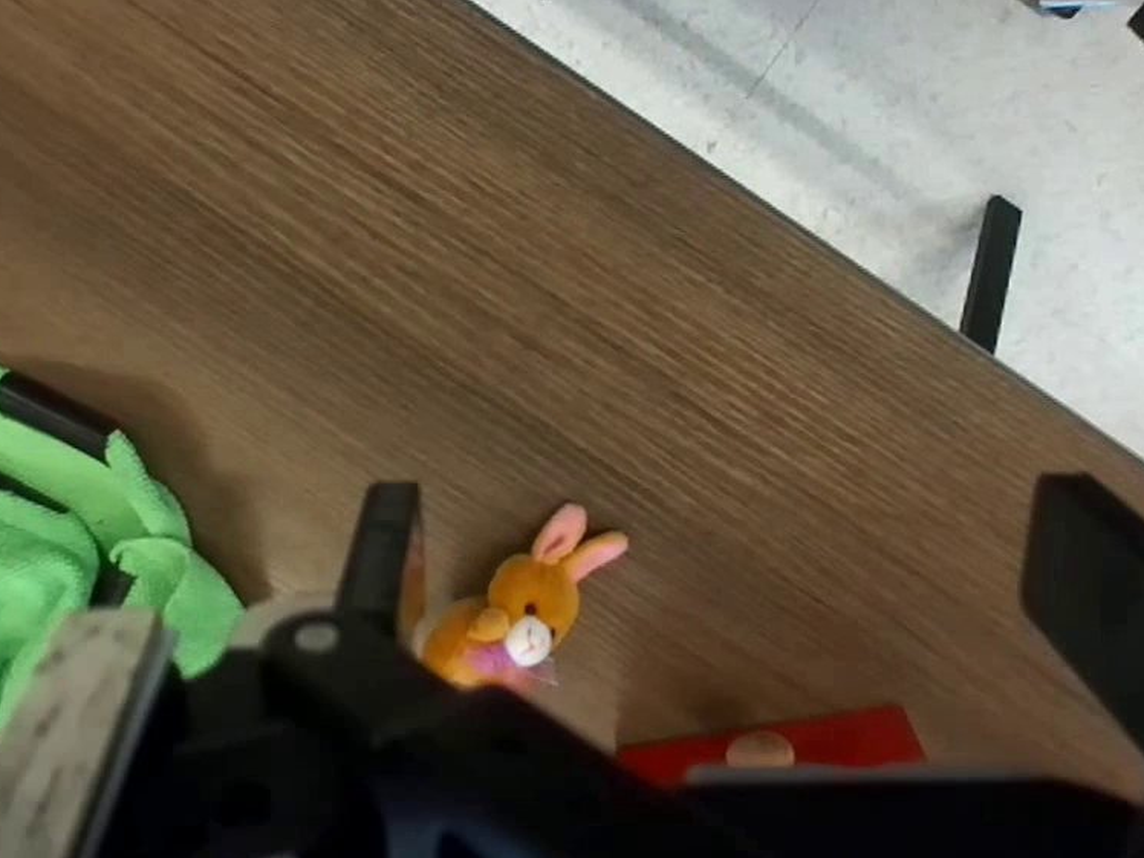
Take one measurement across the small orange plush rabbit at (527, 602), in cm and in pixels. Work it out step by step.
True size ≈ 3.8 cm
Edges: (497, 568), (560, 639)
Size in pixels = √((560 - 497)² + (639 - 568)²) = 95 px
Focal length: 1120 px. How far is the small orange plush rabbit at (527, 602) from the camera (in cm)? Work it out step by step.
Depth = focal length × true size / size in pixels = 1120 × 3.8 / 95 = 44.8 cm
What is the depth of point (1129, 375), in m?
1.170
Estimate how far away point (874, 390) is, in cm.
43.1
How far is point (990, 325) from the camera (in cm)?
99.0
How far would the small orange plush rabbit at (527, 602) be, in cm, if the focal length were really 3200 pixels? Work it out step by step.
Depth = focal length × true size / size in pixels = 3200 × 3.8 / 95 = 128.0 cm
